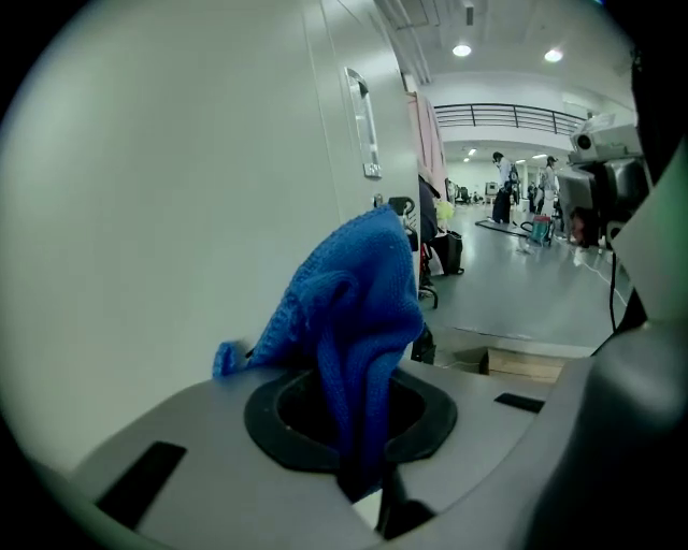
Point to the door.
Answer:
[161,193]

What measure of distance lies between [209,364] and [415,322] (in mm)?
92

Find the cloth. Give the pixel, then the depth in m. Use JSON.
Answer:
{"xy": [354, 297], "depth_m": 0.075}

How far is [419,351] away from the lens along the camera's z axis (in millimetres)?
851

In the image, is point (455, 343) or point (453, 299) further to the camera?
point (453, 299)

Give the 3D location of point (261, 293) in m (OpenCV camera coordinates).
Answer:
(-0.035, 0.009, 0.065)

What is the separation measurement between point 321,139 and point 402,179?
0.177 metres

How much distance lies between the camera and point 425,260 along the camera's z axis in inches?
35.42

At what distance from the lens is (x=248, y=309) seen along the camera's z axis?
0.061 meters

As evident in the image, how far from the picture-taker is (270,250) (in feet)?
0.218

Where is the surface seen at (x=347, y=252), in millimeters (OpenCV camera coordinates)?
(2, -9, 73)

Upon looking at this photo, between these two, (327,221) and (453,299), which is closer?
(327,221)

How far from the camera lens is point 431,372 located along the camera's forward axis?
6.5 centimetres

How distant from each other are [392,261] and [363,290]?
2.0 cm

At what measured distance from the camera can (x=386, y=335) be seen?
0.073 m

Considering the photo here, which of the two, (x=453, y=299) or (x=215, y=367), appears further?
(x=453, y=299)

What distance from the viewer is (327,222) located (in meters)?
0.095

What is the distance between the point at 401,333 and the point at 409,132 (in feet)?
1.159

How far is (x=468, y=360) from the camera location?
34.22 inches
